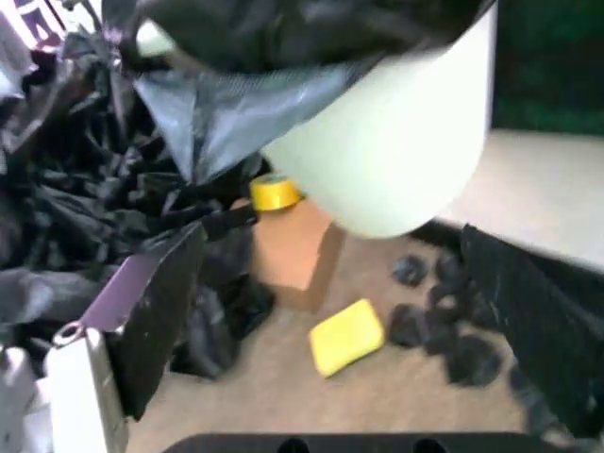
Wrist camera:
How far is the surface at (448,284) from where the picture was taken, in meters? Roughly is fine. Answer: 0.52
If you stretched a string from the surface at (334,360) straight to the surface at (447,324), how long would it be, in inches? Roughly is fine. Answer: 7
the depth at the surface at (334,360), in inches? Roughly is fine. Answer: 19
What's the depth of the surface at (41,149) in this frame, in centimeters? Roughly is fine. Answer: 71
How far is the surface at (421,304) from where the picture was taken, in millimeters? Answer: 520
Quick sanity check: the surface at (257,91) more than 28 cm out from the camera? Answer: no
